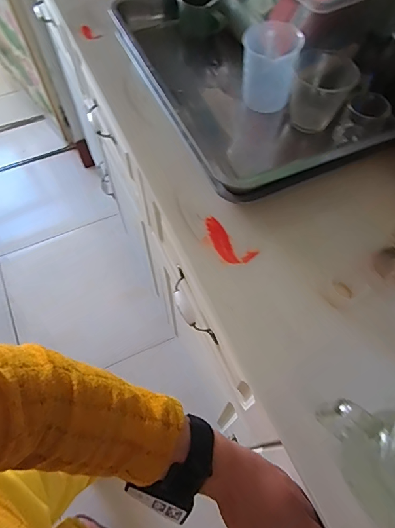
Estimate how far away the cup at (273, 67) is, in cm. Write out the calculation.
Edge pixels: (279, 21), (253, 111)
Actual size ≈ 13.4 cm
Size in pixels = √((279 − 253)² + (111 − 21)²) = 94 px
Focal length ≈ 370 px
Depth = focal length × actual size ÷ size in pixels = 370 × 13.4 ÷ 94 = 52.7 cm
